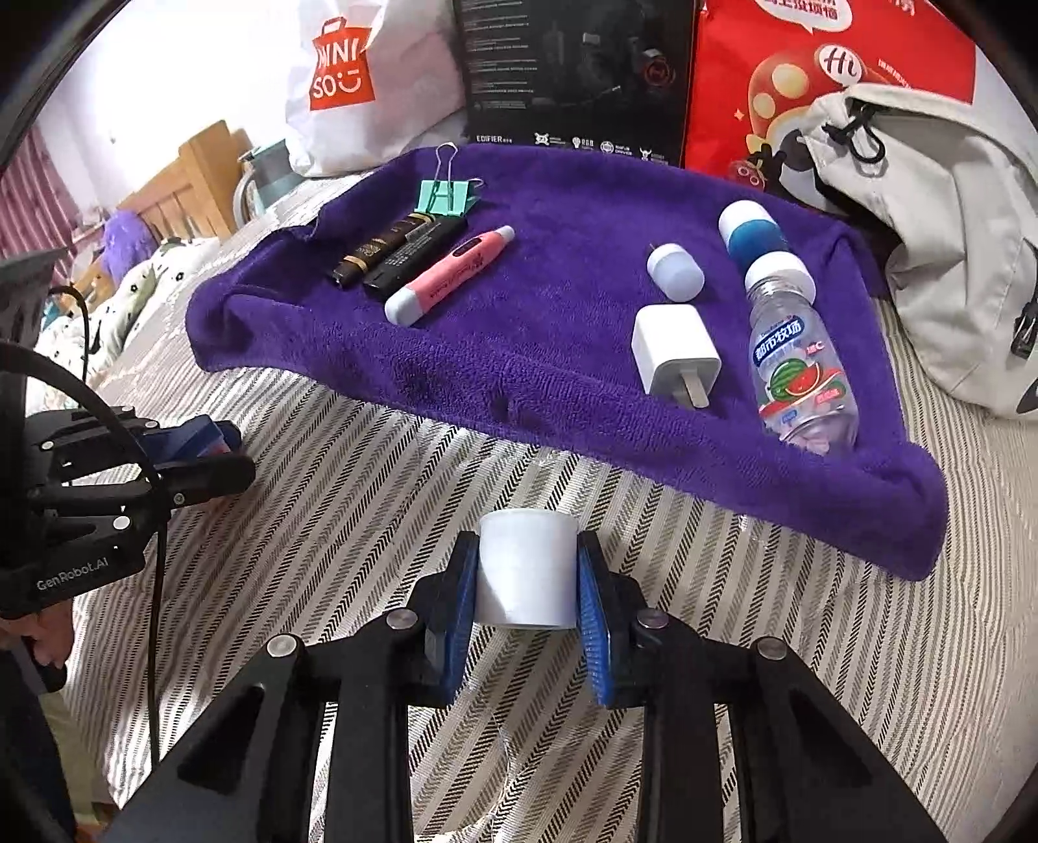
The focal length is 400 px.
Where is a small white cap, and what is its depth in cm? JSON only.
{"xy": [672, 268], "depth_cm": 16.5}
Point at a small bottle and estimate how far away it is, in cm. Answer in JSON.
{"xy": [805, 399], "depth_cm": 11.2}
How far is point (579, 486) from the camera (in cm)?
13.7
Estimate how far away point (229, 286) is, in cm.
16.7
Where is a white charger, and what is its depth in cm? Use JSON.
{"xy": [675, 355], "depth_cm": 12.6}
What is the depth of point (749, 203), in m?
0.174
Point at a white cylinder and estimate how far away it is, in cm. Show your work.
Location: (527, 548)
Edges: (479, 566), (576, 570)
Span in the image = sqrt((576 - 479)^2 + (570 - 566)^2) = 97 px
Actual span: about 2.6 cm
Distance = focal length * actual span / span in the image = 400 * 2.6 / 97 = 10.7 cm
